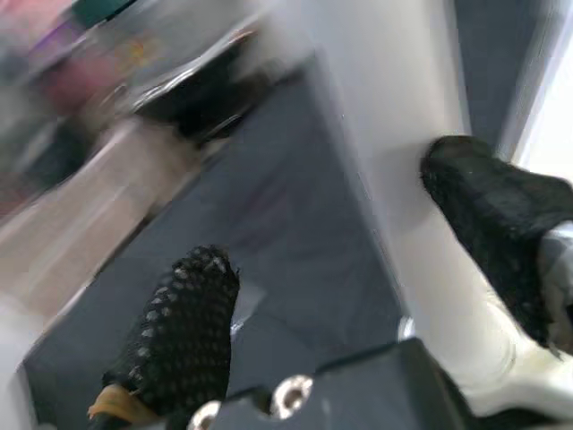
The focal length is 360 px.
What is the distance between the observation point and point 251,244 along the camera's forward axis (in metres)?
0.335

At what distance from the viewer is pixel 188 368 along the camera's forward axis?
0.228 feet

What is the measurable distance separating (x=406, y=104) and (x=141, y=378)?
85 mm

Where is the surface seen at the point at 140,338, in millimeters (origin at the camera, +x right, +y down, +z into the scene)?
(-29, 25, 71)

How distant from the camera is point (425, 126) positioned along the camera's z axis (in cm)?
9.6

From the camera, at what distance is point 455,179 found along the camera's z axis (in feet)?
0.259

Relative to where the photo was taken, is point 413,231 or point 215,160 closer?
point 413,231

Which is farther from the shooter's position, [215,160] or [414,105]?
[215,160]

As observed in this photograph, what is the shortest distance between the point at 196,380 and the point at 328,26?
0.262 ft

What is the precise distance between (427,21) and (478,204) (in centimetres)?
4.8

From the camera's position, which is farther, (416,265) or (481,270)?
(416,265)

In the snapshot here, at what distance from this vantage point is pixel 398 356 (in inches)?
1.71

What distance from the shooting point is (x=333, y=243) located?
1.099ft

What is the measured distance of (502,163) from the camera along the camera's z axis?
0.254 feet

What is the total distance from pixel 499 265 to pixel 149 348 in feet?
0.218

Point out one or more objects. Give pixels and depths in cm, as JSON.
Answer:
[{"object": "leg", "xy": [403, 171], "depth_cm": 10.2}]

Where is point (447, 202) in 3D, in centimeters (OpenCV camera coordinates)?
(3.7, -0.2, 8.2)

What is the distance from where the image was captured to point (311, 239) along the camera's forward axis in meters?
0.338
